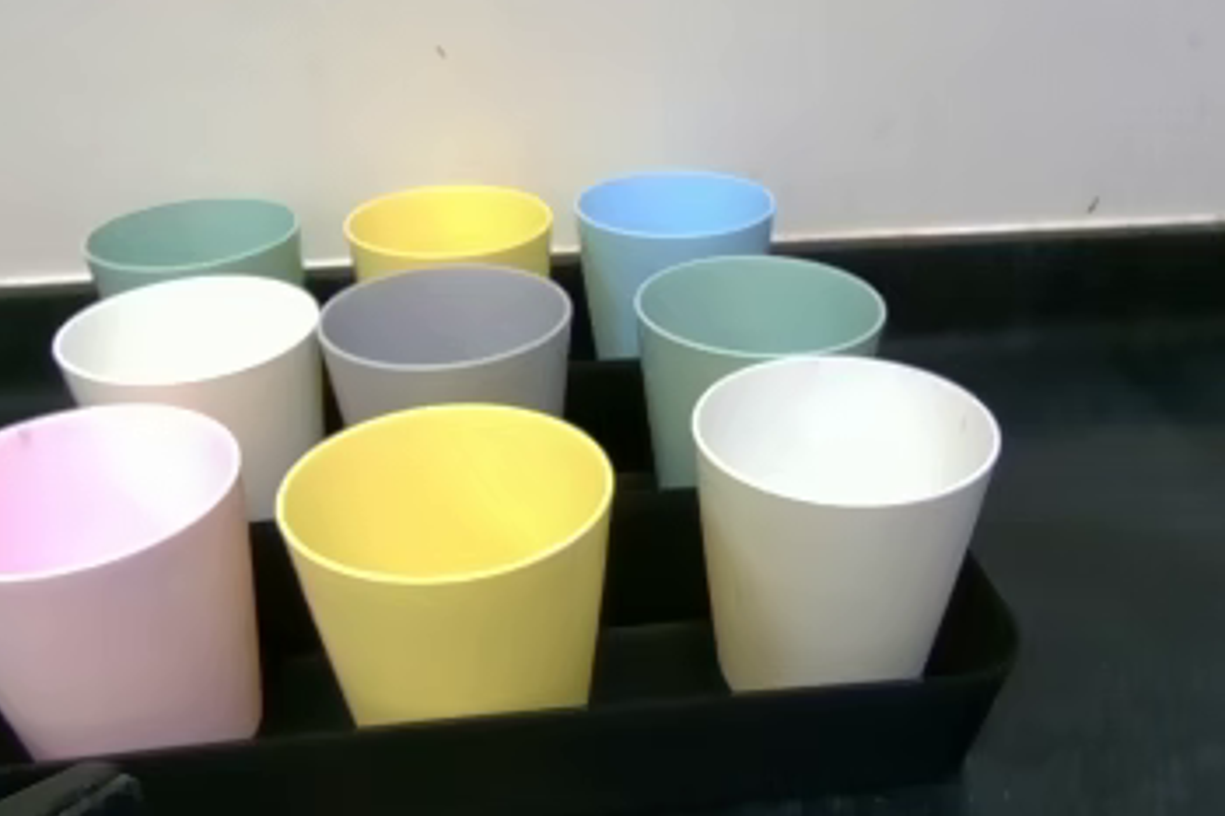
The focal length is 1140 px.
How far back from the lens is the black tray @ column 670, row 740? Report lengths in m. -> About 0.269 m from the camera.
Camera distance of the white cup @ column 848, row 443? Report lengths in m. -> Looks like 0.306 m.
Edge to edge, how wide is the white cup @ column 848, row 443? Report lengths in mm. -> My estimate is 63 mm.
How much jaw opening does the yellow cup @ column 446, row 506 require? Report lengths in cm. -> My estimate is 6.5 cm.
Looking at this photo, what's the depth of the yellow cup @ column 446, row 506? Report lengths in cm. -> Its depth is about 30.1 cm.
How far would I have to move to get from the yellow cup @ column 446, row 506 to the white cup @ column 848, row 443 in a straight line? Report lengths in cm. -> ~10.9 cm
